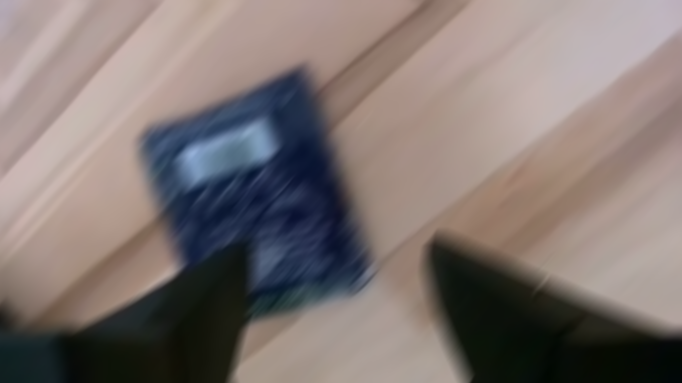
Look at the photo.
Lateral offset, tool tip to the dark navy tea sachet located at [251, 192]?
left: 2.9 cm
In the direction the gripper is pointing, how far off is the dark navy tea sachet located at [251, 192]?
2.2 cm
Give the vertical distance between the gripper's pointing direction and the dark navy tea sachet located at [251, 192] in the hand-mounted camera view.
up: 1.1 cm
